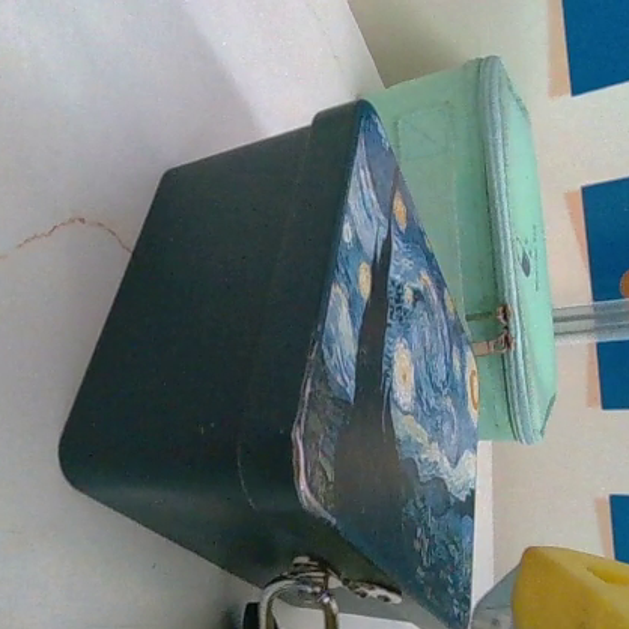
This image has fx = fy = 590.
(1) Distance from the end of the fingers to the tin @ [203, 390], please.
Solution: 6.1 centimeters
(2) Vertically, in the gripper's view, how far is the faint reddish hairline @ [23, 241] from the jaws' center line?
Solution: Up by 3.2 centimeters
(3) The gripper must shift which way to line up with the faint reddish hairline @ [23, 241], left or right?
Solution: Left
